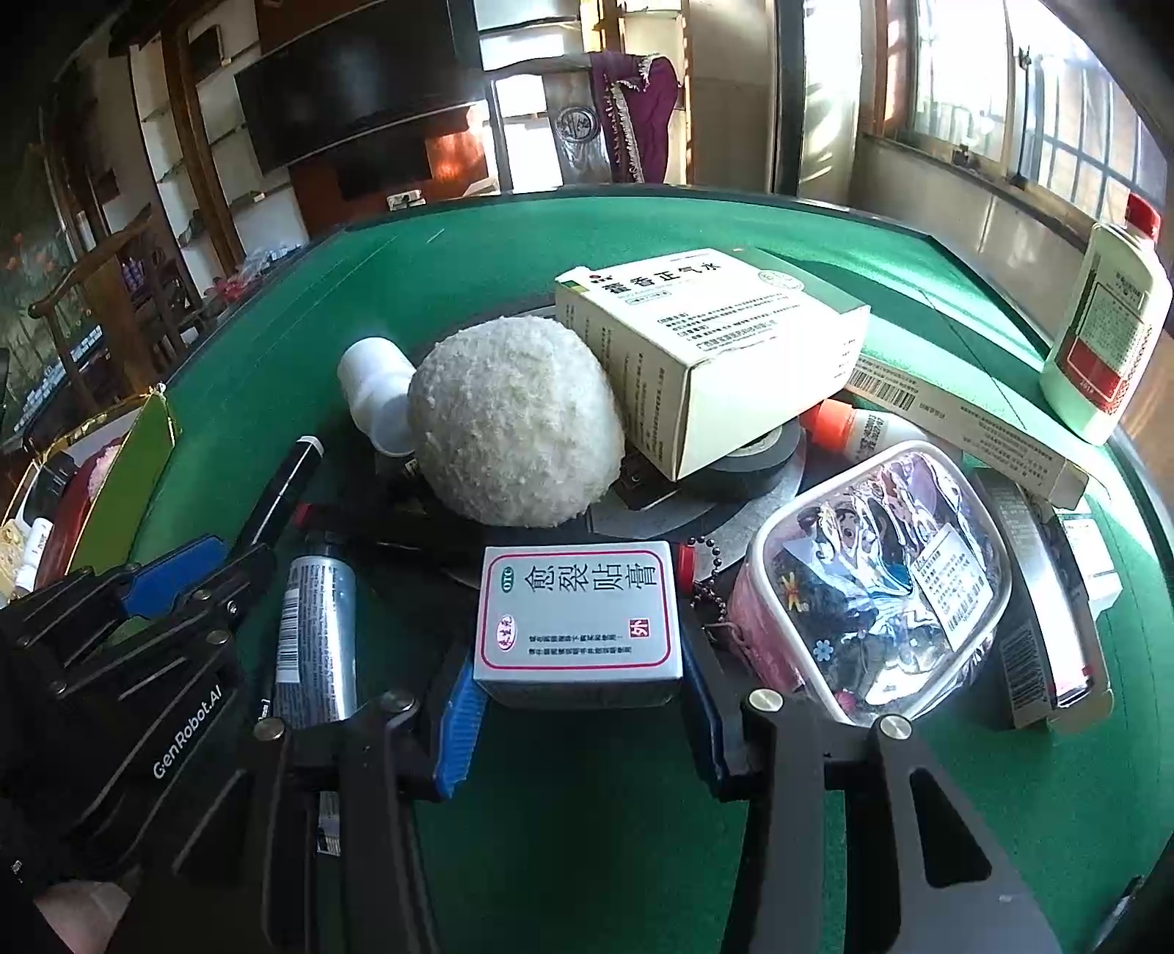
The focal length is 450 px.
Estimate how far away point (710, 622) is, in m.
0.13
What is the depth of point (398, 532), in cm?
14.6
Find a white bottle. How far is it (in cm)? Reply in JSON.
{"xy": [850, 432], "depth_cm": 15.0}
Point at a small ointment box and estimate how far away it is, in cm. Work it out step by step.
Location: (577, 627)
Edge pixels: (476, 630), (677, 622)
Apparent size = √((677 - 476)² + (630 - 622)²) = 201 px
Real size ≈ 4.4 cm
Depth = focal length · real size / apparent size = 450 · 4.4 / 201 = 9.9 cm
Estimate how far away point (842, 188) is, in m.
1.22
